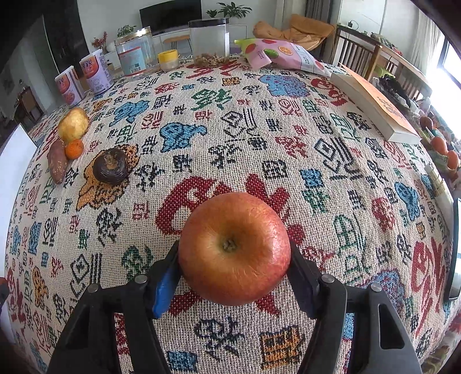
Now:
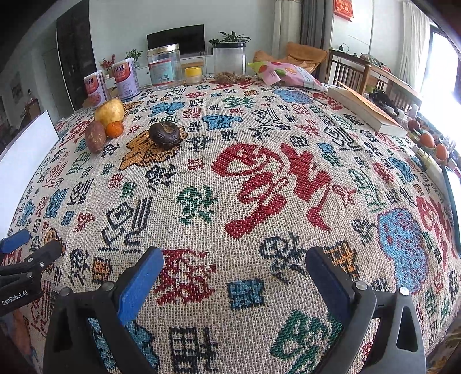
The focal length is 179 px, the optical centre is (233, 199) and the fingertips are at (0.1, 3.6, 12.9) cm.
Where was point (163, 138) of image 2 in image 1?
[106, 177]
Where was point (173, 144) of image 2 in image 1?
[119, 180]
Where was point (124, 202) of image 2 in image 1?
[81, 254]
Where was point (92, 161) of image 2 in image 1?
[57, 191]
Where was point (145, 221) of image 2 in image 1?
[98, 280]
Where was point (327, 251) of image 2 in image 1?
[268, 337]
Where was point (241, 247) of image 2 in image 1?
[177, 324]
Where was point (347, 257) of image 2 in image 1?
[291, 342]
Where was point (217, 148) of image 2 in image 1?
[165, 186]
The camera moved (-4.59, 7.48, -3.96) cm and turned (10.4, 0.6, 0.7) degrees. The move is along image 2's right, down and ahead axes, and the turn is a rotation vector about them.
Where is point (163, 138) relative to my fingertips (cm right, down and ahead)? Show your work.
Match in image 1: (106, 177)
Lens distortion: significant, but it mostly cancels in the depth
Corrected for the turn = (106, 177) rotated by (-10.4, -0.6, -0.7) degrees = (104, 211)
Disparity in y = 211 - 138 = 73 px
Pixels from centre = 211 - 199 = 12 px
Depth = (focal length × move down - pixels from centre × move ahead) / disparity = (179 × 7.48 - 12 × (-3.96)) / 73 = (1338.92 - (-47.52)) / 73 = 1386.44 / 73 = 19.0 cm
Right of the camera ≈ -8.2 cm
Down from the camera ≈ -7.2 cm
Offset = (right, down, depth) - fingertips = (-8.2, -7.2, 19.0) - (0.1, 3.6, 12.9) = (-8.3, -10.8, 6.1) cm
Would the fingertips close on that exact spot? no
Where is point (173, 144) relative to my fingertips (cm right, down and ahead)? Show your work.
Match in image 1: (119, 180)
Lens distortion: significant, but it mostly cancels in the depth
Corrected for the turn = (119, 180) rotated by (-10.4, -0.6, -0.7) degrees = (117, 214)
Disparity in y = 214 - 144 = 70 px
Pixels from centre = 214 - 199 = 15 px
Depth = (focal length × move down - pixels from centre × move ahead) / disparity = (179 × 7.48 - 15 × (-3.96)) / 70 = (1338.92 - (-59.4)) / 70 = 1398.32 / 70 = 20.0 cm
Right of the camera ≈ -7.3 cm
Down from the camera ≈ -6.7 cm
Offset = (right, down, depth) - fingertips = (-7.3, -6.7, 20.0) - (0.1, 3.6, 12.9) = (-7.4, -10.3, 7.1) cm
Would the fingertips close on that exact spot? no
